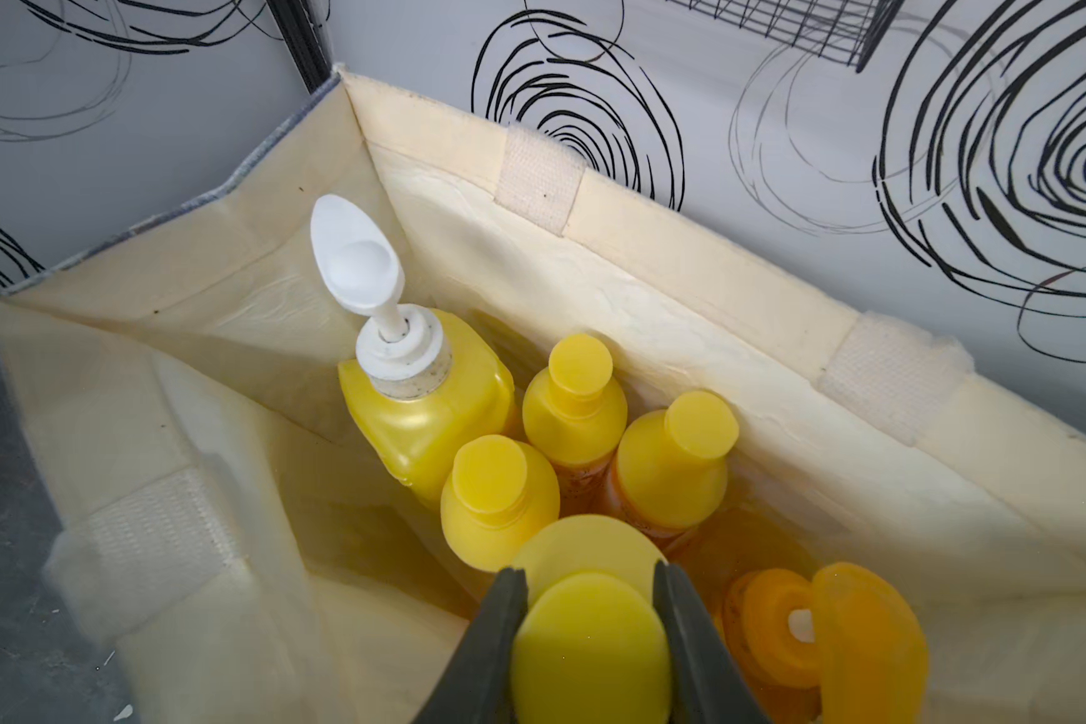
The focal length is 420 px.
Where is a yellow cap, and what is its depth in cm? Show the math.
Pixel: (589, 673)
Edges: (513, 648), (668, 648)
Span in the image = 668 - 513 = 155 px
Actual span ≈ 2.6 cm
Depth = focal length × actual span / span in the image = 420 × 2.6 / 155 = 7.0 cm
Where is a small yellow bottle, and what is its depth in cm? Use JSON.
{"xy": [577, 410], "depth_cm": 18.4}
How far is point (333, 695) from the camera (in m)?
0.13
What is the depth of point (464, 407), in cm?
19.0
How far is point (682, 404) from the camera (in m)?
0.17
